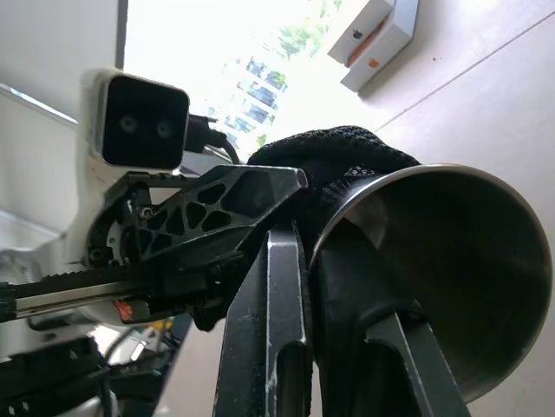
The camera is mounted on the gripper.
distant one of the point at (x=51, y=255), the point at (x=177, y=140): The point at (x=51, y=255)
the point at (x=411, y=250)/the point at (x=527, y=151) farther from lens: The point at (x=527, y=151)
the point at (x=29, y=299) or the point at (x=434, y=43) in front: The point at (x=29, y=299)
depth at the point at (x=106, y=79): 14.1 centimeters
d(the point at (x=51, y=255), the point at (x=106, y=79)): 11.3 centimeters
